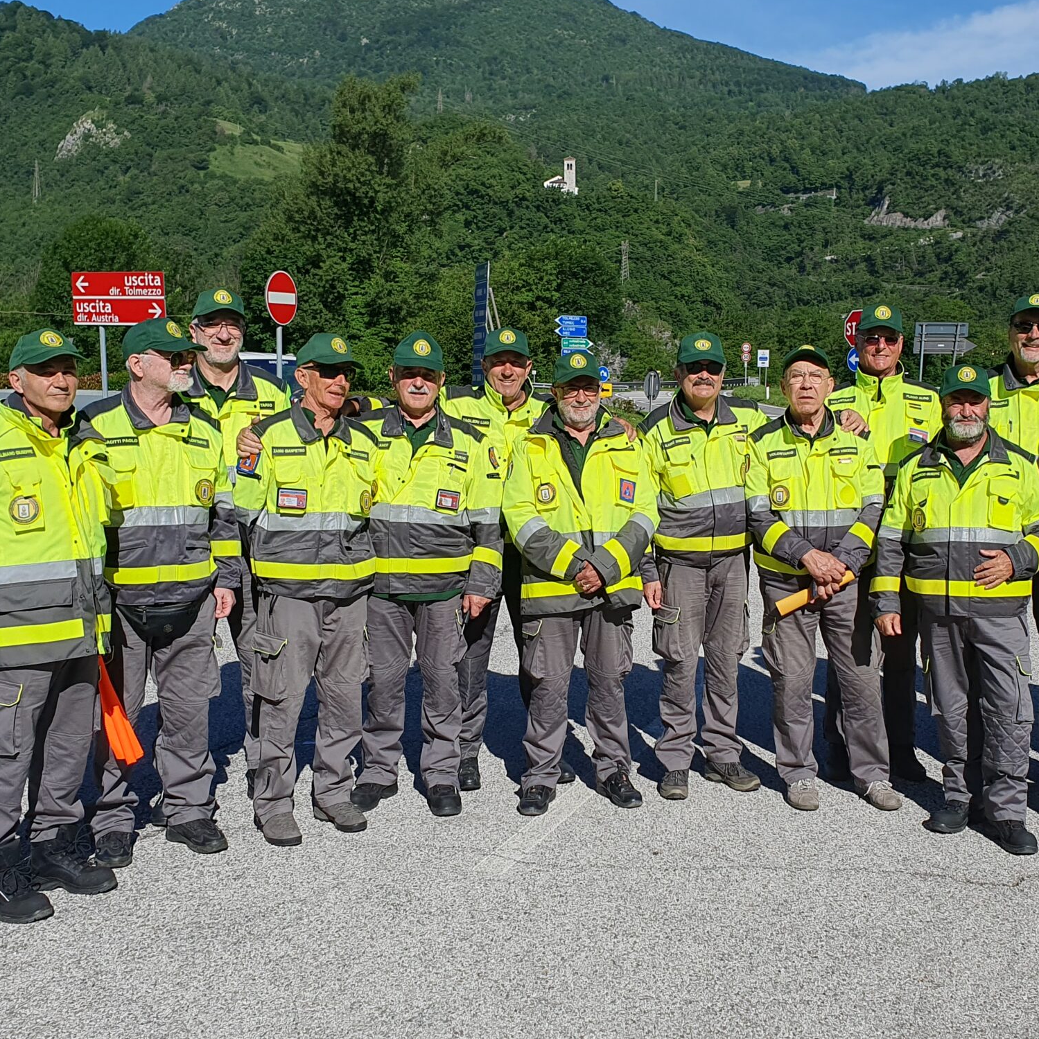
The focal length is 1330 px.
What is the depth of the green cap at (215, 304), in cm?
493.0
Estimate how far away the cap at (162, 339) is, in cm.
448.0
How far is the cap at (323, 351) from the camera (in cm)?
466.0
